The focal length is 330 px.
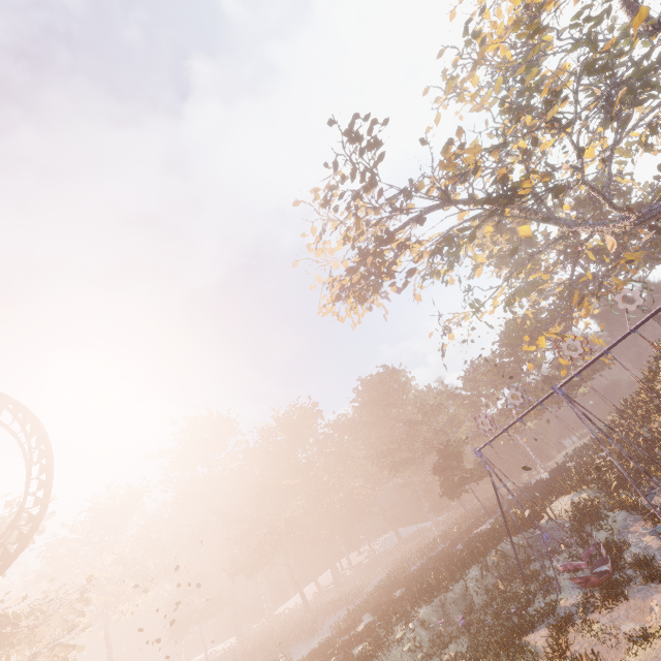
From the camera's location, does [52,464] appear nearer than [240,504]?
Yes

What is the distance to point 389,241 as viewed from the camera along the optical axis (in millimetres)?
24188

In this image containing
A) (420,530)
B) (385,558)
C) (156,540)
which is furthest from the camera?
(420,530)

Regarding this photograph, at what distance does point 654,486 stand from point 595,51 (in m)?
19.3

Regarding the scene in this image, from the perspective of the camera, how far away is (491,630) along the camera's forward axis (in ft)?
45.9

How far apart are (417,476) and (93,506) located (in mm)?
59714

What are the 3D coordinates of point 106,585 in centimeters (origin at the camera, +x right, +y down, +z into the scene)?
(-3085, 3512, 4559)

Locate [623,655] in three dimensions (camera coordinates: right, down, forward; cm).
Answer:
(795, 881, 897)

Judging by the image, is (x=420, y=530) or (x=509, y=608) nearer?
(x=509, y=608)

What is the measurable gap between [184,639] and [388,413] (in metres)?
65.6

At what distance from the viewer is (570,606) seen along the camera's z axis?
1248cm

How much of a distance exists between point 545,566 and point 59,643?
31640 millimetres

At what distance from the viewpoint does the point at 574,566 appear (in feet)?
41.4

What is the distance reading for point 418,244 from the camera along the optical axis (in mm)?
23859

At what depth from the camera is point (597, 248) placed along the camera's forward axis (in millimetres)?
35625

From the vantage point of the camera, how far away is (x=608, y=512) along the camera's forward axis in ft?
58.9

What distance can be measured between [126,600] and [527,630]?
55.3m

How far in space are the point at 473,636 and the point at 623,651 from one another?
830 cm

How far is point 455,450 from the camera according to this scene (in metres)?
40.0

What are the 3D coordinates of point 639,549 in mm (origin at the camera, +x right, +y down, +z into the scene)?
(12796, 9079, 13672)

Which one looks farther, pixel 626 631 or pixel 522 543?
pixel 522 543

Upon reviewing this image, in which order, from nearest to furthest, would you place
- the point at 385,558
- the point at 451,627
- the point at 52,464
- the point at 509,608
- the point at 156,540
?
the point at 509,608
the point at 451,627
the point at 52,464
the point at 156,540
the point at 385,558

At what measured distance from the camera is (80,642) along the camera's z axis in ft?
217
